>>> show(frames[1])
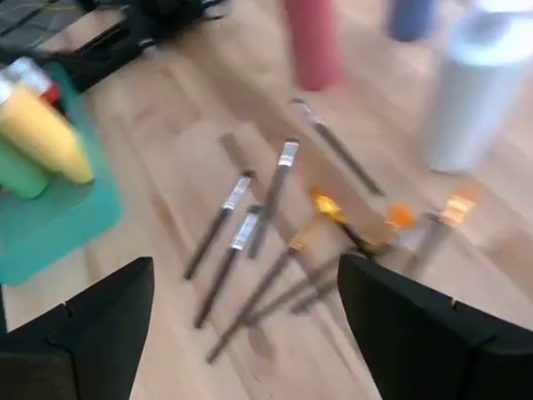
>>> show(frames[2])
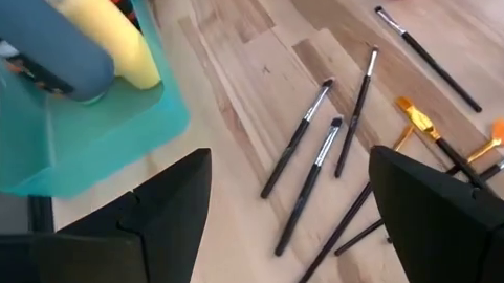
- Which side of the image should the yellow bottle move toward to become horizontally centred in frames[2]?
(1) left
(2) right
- 2
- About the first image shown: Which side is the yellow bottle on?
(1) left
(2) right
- 1
